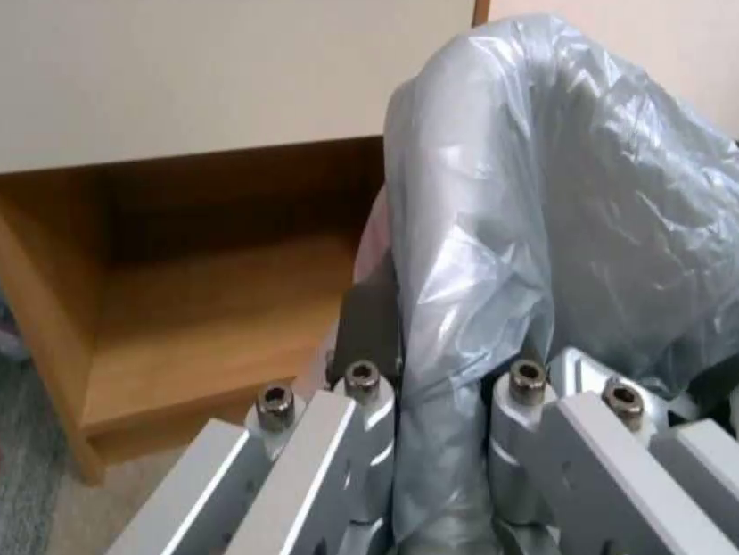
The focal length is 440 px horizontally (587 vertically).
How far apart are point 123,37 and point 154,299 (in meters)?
0.317

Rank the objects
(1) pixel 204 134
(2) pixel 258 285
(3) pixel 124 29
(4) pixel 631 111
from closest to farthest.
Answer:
(4) pixel 631 111 → (3) pixel 124 29 → (1) pixel 204 134 → (2) pixel 258 285

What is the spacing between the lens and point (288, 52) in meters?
0.324

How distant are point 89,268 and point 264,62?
0.327 metres

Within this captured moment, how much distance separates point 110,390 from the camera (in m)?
0.466

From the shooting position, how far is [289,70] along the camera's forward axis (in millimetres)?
331

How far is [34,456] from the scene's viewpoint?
0.493 metres

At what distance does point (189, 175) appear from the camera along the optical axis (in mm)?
657

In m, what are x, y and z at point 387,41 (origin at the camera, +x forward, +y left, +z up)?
(0.342, -0.015, 0.140)

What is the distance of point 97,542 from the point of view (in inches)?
17.39

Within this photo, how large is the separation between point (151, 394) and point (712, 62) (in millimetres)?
1144

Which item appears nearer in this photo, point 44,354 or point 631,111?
point 631,111

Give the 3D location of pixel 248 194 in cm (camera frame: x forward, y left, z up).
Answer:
(70.1, 19.2, 10.0)

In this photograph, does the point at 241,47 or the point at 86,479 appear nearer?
the point at 241,47

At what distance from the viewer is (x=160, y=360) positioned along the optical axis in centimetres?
49.5

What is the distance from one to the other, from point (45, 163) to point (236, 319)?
25.9 centimetres

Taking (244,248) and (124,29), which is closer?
(124,29)

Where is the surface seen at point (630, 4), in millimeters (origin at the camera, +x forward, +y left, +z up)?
(776, -480, 377)

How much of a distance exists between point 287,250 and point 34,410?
0.335 meters

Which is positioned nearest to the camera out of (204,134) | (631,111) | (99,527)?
(631,111)

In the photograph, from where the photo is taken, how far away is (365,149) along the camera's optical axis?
0.687 meters

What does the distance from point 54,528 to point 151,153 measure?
0.324 metres

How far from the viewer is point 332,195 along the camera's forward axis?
0.726 metres
